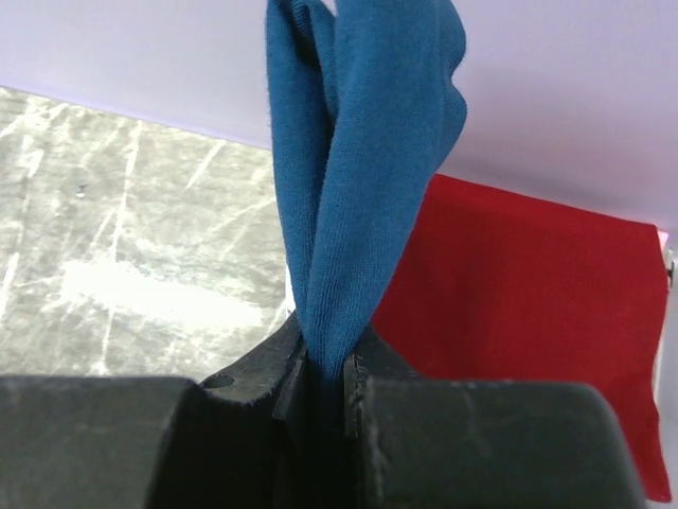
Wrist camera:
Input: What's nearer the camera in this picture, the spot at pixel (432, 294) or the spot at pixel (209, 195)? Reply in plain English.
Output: Of the spot at pixel (209, 195) and the spot at pixel (432, 294), the one nearer the lens is the spot at pixel (432, 294).
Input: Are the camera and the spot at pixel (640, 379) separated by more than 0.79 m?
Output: no
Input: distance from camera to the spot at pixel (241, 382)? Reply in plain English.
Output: The z-distance from the camera to the spot at pixel (241, 382) is 0.074 m.
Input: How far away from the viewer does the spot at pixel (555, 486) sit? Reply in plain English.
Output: The distance from the camera to the spot at pixel (555, 486) is 0.029 m.
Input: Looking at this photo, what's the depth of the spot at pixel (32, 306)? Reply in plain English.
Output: The distance between the lens and the spot at pixel (32, 306) is 0.402 m.
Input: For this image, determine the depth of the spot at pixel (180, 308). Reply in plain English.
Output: In camera coordinates, the spot at pixel (180, 308) has a depth of 0.404 m.
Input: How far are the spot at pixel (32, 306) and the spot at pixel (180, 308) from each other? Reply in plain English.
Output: Measured point to point, the spot at pixel (32, 306) and the spot at pixel (180, 308) are 0.145 m apart.
